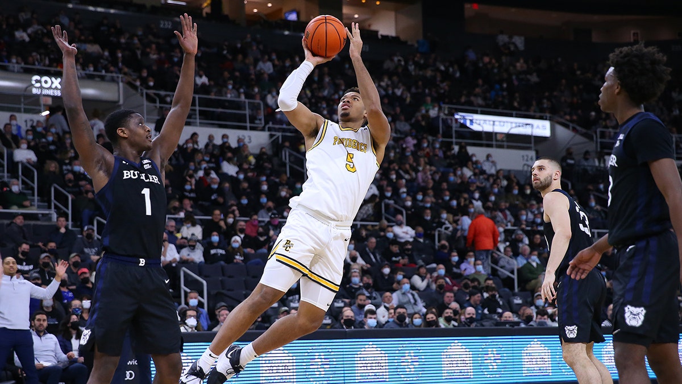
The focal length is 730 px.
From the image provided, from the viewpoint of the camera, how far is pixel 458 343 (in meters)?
10.5

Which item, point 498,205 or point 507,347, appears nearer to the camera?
point 507,347

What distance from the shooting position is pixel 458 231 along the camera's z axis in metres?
19.1

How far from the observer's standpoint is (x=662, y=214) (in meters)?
4.02

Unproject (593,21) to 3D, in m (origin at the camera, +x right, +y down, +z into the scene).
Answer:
(13.63, -9.17, 39.28)

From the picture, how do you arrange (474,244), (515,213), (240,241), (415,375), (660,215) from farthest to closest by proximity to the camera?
(515,213) > (474,244) > (240,241) > (415,375) > (660,215)

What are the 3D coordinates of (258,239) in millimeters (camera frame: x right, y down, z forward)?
(-1790, 1028, 15875)

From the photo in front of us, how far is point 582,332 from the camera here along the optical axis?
6.22 meters

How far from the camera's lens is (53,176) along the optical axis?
16359 millimetres

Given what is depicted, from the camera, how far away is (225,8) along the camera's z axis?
32281 mm

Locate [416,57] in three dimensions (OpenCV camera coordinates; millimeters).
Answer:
(3192, -5667, 30641)

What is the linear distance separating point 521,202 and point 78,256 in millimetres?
14283

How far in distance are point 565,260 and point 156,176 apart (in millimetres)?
3667

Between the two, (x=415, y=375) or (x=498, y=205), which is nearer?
(x=415, y=375)

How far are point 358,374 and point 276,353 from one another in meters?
1.23

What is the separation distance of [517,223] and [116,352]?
715 inches

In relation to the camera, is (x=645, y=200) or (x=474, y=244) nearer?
(x=645, y=200)

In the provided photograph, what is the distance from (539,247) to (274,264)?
51.6 feet

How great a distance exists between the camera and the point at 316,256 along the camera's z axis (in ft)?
18.8

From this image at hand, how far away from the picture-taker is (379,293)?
1543 centimetres

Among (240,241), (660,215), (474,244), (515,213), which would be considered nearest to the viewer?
(660,215)

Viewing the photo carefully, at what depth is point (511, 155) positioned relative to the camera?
26547 mm

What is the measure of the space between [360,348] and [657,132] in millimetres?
6585
